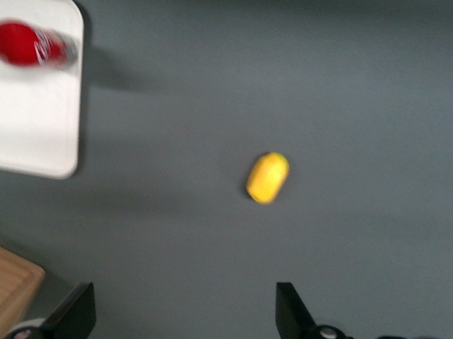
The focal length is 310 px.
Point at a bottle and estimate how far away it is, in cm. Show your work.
Location: (20, 43)
Opposite edges: (7, 62), (19, 21)
Size in pixels = sqrt((19 - 7)**2 + (62 - 21)**2) = 43 px
True size ~ 4.6 cm
Distance from the camera = focal length * true size / size in pixels = 310 * 4.6 / 43 = 33.2 cm
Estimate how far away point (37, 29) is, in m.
0.35
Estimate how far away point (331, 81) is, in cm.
46.0
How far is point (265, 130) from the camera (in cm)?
48.3
